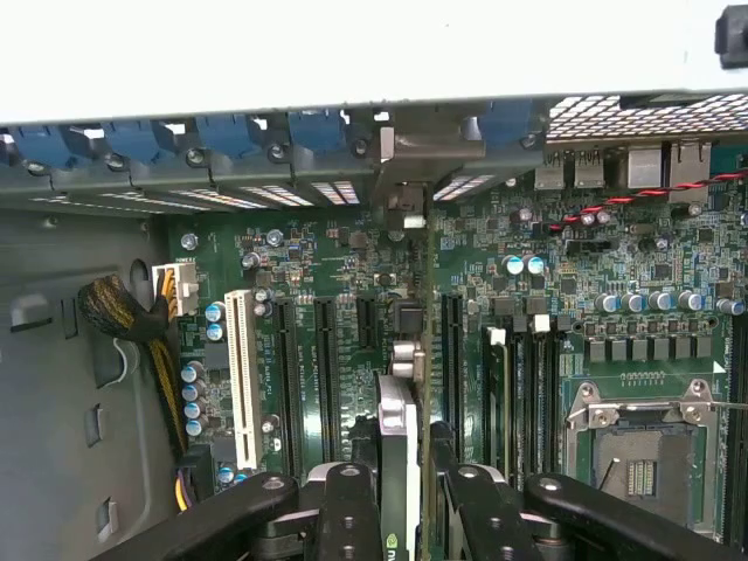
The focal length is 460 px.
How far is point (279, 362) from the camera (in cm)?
22.8
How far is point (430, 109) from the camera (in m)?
0.10
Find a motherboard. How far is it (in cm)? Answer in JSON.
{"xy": [580, 332], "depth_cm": 22.8}
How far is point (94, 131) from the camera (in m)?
0.11
